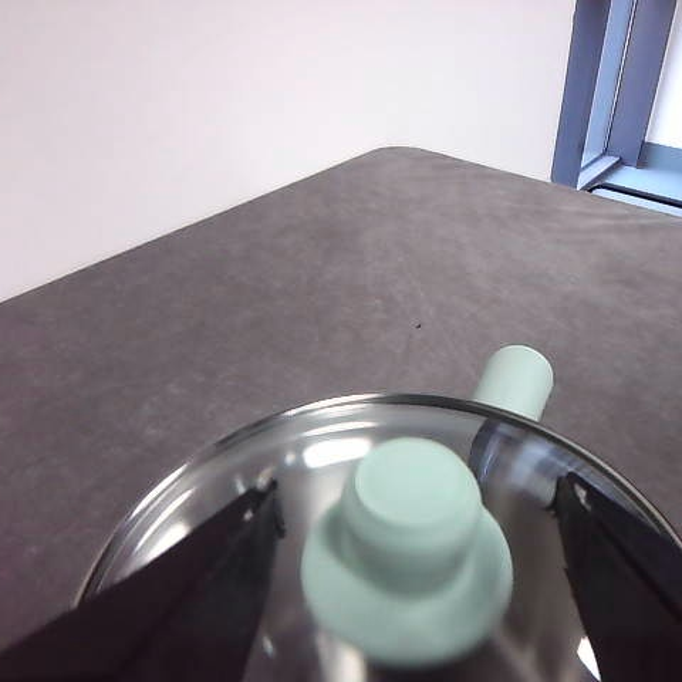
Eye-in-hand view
> how far is the knob near (409, 546) in front of gripper along the direction its pointing
0.010 m
> Where do I need to move, side to side and up and down, to be pointing at the knob near (409, 546)?
left: 0.003 m, then down: 0.020 m
